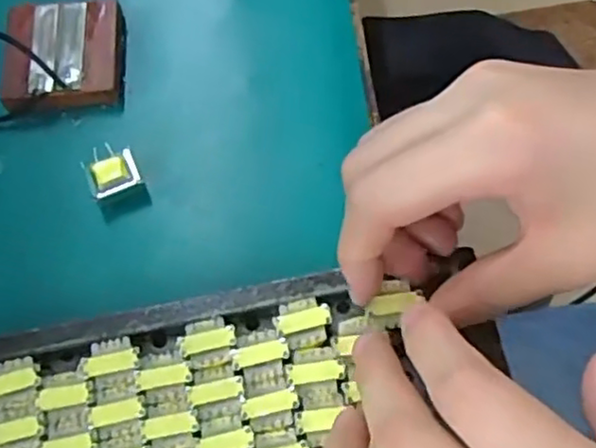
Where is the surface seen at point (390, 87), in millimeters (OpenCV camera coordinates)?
(81, -119, 585)

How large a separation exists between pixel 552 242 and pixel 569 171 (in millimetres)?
25

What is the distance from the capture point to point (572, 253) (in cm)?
20.0

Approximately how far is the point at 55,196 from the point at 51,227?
14mm

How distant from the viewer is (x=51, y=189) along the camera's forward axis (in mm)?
282

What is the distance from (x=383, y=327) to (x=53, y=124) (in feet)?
0.54

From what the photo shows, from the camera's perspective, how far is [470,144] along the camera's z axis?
7.24 inches

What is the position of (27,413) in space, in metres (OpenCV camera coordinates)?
(-0.091, 0.064, 0.227)

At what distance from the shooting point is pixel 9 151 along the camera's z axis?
0.935 ft

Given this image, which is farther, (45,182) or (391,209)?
(45,182)

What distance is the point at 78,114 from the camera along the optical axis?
288 mm

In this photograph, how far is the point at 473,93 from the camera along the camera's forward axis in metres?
0.20

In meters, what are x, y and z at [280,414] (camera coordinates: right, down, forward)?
(-0.006, 0.064, 0.227)

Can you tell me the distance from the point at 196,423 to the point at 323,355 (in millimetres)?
48

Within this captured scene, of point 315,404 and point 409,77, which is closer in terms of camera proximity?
point 315,404

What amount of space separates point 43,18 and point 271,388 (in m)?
0.19

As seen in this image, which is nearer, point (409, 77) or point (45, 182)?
point (45, 182)

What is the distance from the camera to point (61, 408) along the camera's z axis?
22.8cm

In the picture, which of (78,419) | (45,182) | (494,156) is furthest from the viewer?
(45,182)

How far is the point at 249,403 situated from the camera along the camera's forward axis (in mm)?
226

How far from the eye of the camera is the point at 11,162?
28.3cm

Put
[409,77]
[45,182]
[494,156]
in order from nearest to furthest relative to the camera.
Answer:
[494,156]
[45,182]
[409,77]
